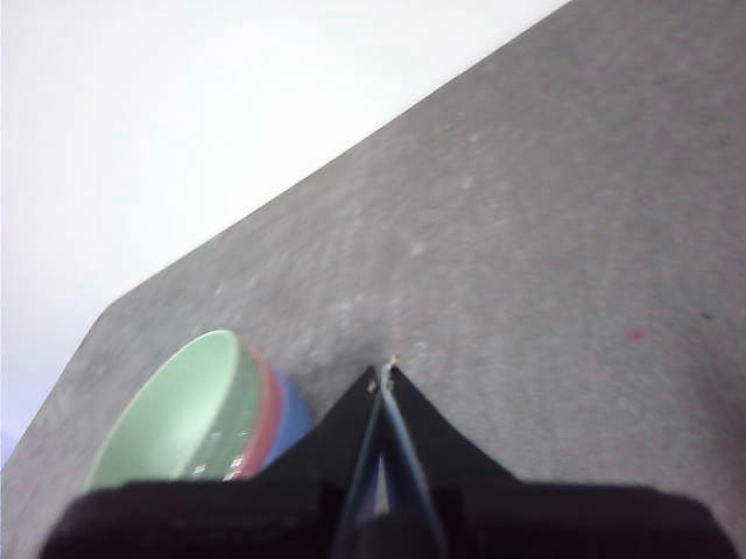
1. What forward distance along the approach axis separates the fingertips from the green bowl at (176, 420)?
24 centimeters
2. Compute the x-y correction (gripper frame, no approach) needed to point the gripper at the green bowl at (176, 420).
17 centimeters to the left and 19 centimeters down
